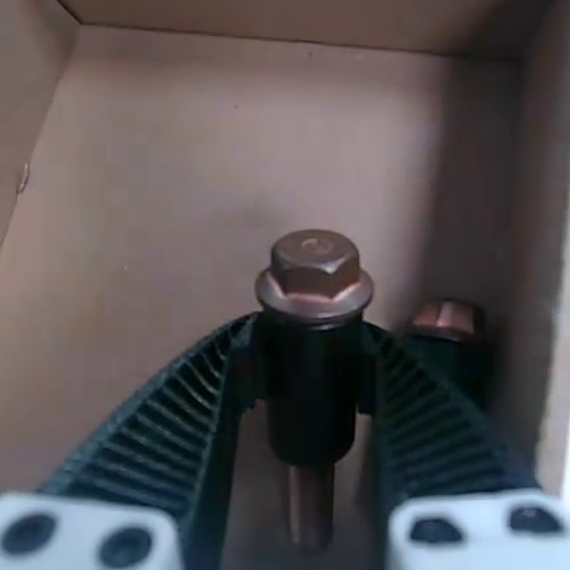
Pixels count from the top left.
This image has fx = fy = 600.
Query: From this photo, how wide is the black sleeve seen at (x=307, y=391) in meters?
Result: approx. 0.020 m
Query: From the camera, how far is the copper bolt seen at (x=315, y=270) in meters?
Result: approx. 0.111 m
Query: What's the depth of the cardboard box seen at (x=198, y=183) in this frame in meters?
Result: approx. 0.172 m
